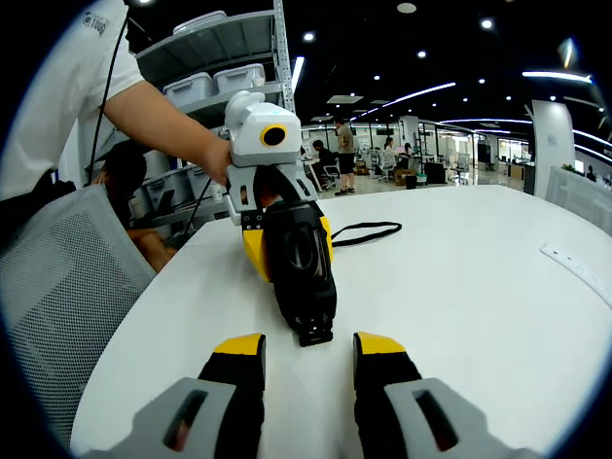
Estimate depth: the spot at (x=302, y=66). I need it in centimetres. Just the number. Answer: 259.4
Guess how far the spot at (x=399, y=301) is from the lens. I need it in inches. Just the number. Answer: 6.0
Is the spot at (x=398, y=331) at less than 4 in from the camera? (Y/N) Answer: N
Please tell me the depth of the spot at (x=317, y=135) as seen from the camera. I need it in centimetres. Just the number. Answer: 540.6
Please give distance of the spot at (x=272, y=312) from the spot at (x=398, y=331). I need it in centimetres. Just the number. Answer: 10.4
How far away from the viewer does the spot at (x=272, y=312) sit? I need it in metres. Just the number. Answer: 0.165
